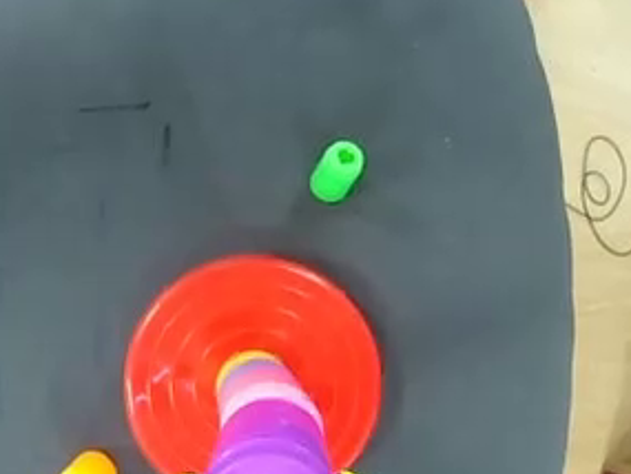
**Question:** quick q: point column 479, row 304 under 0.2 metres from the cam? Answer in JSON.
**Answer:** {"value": false}

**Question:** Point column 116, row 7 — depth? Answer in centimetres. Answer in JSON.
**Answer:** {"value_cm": 34.4}

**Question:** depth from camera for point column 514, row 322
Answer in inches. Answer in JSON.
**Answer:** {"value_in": 13.4}

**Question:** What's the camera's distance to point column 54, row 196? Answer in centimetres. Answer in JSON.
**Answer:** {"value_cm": 30.7}

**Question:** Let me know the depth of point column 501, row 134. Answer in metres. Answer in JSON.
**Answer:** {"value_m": 0.371}

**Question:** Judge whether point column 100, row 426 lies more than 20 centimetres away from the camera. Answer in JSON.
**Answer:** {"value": true}

